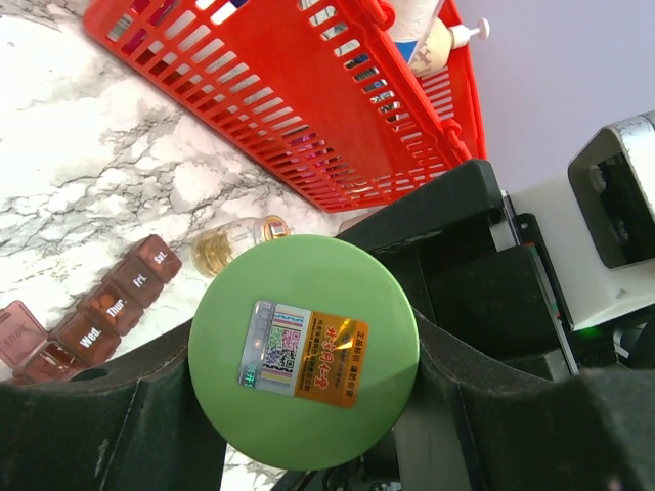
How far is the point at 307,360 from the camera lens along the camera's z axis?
0.086 meters

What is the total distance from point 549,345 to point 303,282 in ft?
0.350

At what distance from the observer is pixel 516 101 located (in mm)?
640

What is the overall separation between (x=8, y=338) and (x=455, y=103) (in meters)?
0.582

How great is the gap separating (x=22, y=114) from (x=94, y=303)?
0.154 m

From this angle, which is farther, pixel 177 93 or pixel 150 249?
pixel 177 93

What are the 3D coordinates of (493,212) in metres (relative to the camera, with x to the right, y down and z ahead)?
(0.064, -0.015, 0.156)

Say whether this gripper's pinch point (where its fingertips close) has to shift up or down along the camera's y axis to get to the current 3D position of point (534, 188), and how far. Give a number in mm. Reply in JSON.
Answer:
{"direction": "up", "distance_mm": 43}

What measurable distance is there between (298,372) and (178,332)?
36 mm

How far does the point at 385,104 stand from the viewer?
38.3 cm

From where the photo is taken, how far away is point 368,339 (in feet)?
0.282

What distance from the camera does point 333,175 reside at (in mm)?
524

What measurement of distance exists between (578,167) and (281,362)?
0.397ft

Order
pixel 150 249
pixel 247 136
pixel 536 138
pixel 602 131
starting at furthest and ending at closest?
1. pixel 536 138
2. pixel 247 136
3. pixel 150 249
4. pixel 602 131

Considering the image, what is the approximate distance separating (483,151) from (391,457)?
1.390ft

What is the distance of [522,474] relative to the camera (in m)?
0.049

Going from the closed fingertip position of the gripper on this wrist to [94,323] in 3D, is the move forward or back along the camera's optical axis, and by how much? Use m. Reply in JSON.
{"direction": "forward", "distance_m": 0.139}

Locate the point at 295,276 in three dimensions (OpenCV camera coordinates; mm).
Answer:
(-8, 6, 87)

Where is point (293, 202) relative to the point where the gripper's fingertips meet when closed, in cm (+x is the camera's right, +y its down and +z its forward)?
(-4.6, -8.7, 41.4)

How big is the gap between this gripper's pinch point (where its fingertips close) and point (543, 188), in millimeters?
99

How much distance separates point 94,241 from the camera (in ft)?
1.062

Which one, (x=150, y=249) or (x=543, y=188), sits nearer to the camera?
(x=543, y=188)

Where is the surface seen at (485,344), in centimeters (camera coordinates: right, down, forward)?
(6.3, 3.8, 16.3)

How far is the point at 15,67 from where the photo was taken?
30.3 cm

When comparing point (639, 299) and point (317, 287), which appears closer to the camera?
point (317, 287)

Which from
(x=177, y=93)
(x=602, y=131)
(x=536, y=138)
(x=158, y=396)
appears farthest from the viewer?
(x=536, y=138)

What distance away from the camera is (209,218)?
1.414ft
